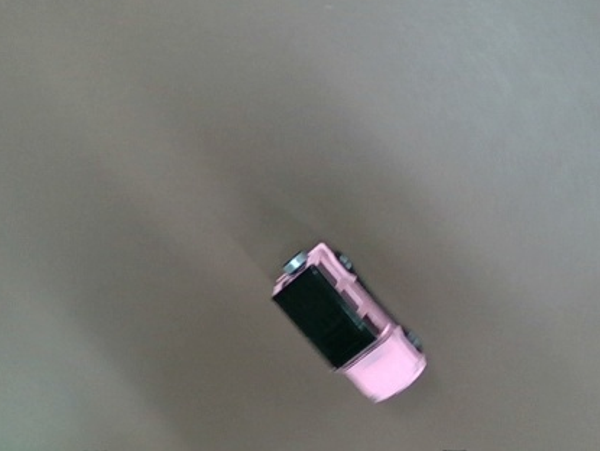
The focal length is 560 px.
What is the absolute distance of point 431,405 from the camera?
435 mm

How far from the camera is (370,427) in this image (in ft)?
1.480

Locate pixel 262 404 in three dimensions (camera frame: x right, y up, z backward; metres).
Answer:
(-0.032, -0.152, -0.470)

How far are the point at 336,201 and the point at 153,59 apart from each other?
17.6cm

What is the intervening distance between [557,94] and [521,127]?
31mm

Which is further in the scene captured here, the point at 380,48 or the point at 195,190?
the point at 195,190

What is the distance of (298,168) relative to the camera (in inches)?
16.67

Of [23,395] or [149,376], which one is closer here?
[149,376]

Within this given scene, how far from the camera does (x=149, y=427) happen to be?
0.502 meters

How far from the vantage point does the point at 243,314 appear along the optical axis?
18.01 inches

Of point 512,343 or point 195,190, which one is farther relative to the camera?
point 195,190

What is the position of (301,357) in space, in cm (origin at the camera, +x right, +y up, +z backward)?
(0.1, -10.8, -45.3)

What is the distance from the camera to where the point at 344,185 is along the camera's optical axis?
41.7 cm

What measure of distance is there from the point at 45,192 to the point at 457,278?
1.131ft

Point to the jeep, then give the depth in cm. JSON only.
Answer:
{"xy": [347, 323], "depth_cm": 36.6}

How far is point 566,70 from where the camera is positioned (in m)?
0.367

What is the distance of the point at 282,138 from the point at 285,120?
0.013 metres

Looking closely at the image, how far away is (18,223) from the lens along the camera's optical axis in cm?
49.0
